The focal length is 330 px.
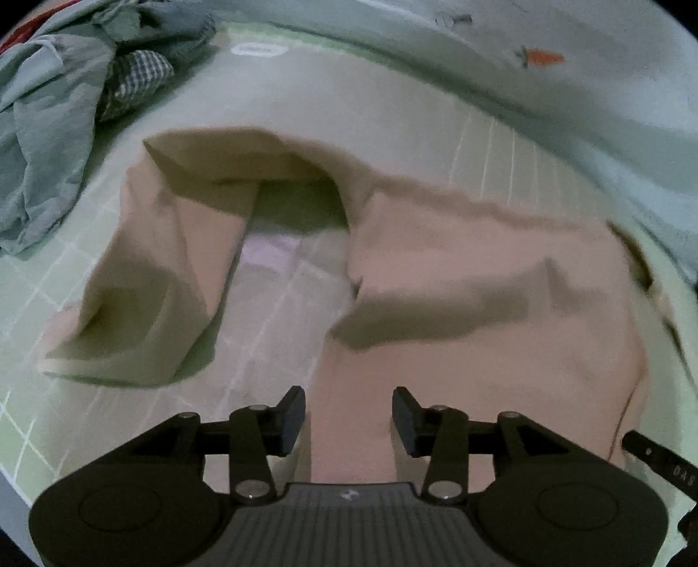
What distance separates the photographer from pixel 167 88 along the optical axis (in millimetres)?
282

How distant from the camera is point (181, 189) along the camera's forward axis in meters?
0.204

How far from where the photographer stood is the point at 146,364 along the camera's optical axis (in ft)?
0.491

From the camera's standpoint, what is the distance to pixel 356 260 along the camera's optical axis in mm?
216

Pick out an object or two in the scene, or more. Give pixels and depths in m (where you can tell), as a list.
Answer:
- pale green gridded mat (279,114): 0.282 m
- beige garment (480,279)
- folded strip (144,279)

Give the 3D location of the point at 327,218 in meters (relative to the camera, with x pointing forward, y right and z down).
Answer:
(0.230, -0.020, -0.070)

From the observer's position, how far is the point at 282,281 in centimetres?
19.9

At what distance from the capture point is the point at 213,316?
176 mm

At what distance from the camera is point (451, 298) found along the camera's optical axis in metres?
0.201

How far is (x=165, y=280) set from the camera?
146 millimetres

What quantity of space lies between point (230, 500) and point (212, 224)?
19.6cm

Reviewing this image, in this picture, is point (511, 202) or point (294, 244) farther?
point (511, 202)

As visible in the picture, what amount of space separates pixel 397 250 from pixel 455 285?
49mm

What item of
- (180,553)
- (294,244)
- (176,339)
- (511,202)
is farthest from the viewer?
(511,202)

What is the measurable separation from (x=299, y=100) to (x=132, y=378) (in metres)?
0.320

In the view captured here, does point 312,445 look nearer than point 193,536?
No

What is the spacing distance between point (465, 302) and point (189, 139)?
0.219m

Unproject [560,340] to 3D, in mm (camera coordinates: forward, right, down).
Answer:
(223, 165, 21)
